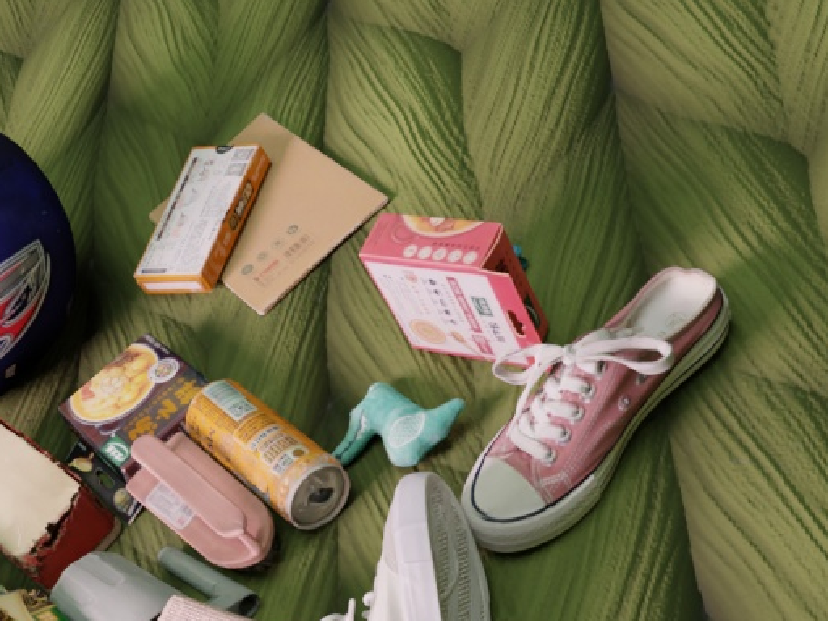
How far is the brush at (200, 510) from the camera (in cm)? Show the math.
Edge pixels: (132, 443), (266, 559)
Real size across the view ≈ 13.4 cm
Size in the image = √((266 - 132)² + (559 - 443)²) = 177 px
Focal length ≈ 1480 px
Depth = focal length · real size / size in the image = 1480 · 13.4 / 177 = 112.0 cm
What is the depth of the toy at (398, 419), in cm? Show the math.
Edge pixels: (331, 451), (464, 402)
Real size across the view ≈ 10.5 cm
Size in the image = √((464 - 331)² + (451 - 402)²) = 142 px
Depth = focal length · real size / size in the image = 1480 · 10.5 / 142 = 109.4 cm
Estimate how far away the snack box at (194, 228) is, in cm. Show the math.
Edge pixels: (236, 144), (168, 294)
Real size across the view ≈ 14.7 cm
Size in the image = √((236 - 168)² + (294 - 144)²) = 165 px
Depth = focal length · real size / size in the image = 1480 · 14.7 / 165 = 131.9 cm
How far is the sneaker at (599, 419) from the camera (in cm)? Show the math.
Edge pixels: (703, 270), (482, 547)
Real size across the view ≈ 23.8 cm
Size in the image = √((703 - 482)² + (547 - 270)²) = 354 px
Depth = focal length · real size / size in the image = 1480 · 23.8 / 354 = 99.5 cm
